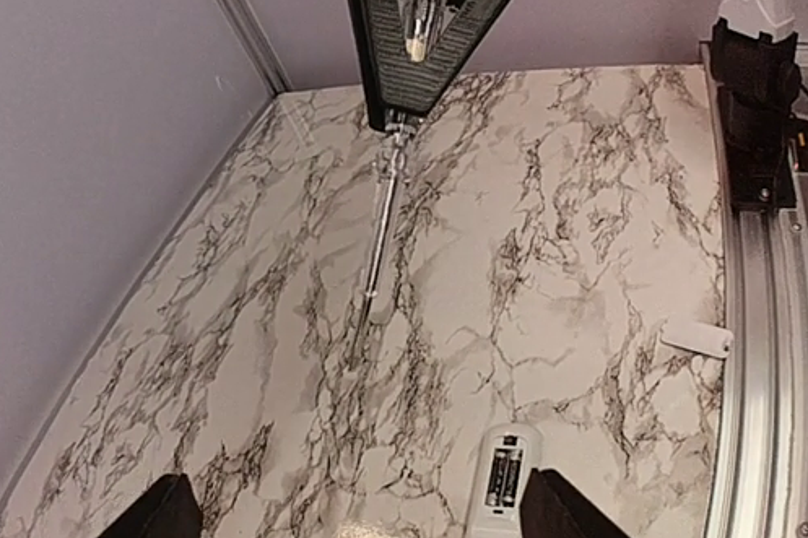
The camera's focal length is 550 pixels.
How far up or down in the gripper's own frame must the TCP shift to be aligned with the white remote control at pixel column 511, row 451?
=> The up/down move of the end effector in its own frame that lines it up with the white remote control at pixel column 511, row 451 is 0.221 meters down.
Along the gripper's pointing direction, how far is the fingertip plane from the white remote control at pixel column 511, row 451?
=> Depth-wise, along the approach, the white remote control at pixel column 511, row 451 lies in front of the fingers by 0.206 meters.
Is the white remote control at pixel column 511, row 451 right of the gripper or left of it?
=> To center on the white remote control at pixel column 511, row 451, the arm must translate right.
